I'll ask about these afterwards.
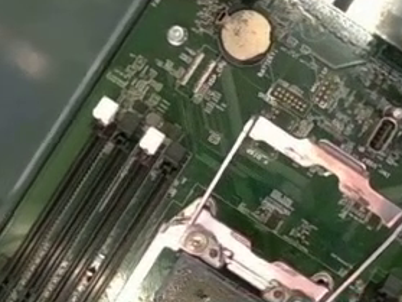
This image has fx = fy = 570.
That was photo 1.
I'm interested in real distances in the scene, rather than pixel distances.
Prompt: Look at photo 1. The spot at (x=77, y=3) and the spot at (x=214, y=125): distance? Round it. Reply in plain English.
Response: Around 7 centimetres, point to point.

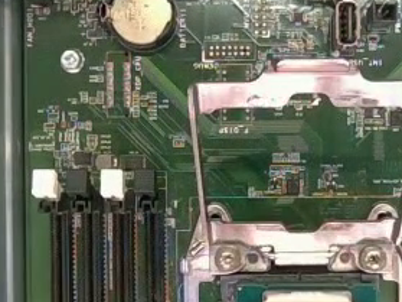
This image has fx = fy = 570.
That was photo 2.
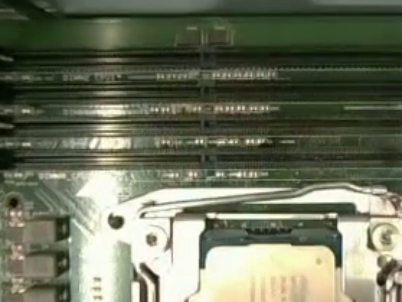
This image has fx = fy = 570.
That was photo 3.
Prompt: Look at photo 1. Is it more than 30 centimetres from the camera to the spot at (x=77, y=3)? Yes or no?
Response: no

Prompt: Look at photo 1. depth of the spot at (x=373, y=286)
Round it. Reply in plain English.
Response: Approximately 21 centimetres.

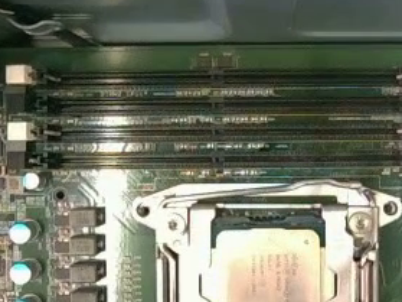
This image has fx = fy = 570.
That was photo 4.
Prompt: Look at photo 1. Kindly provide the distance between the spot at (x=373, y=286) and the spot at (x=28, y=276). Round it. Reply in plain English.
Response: Approximately 14 centimetres.

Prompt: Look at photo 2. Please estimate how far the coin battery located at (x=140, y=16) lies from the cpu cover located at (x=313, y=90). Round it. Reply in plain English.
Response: Approximately 6 centimetres.

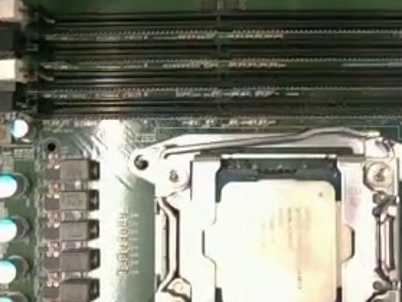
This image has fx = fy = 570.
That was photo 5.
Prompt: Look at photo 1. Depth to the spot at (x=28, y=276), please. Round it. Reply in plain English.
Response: I'd estimate 23 centimetres.

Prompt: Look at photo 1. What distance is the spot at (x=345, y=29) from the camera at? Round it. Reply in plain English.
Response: It's 23 centimetres away.

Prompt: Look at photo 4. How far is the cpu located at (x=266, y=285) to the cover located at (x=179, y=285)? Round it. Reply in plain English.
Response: The distance is about 3 centimetres.

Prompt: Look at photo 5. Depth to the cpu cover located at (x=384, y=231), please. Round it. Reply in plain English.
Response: 19 centimetres from the camera.

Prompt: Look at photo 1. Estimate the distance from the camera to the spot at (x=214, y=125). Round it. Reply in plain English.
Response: That's 23 centimetres.

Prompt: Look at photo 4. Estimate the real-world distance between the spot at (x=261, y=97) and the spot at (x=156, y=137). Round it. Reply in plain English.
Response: 4 centimetres or so.

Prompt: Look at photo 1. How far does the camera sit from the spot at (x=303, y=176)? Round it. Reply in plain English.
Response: It's roughly 23 centimetres from the lens.

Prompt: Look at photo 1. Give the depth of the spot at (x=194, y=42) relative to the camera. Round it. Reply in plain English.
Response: Depth: 23 centimetres.

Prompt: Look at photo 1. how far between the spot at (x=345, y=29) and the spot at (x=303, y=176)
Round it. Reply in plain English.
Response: ~6 centimetres

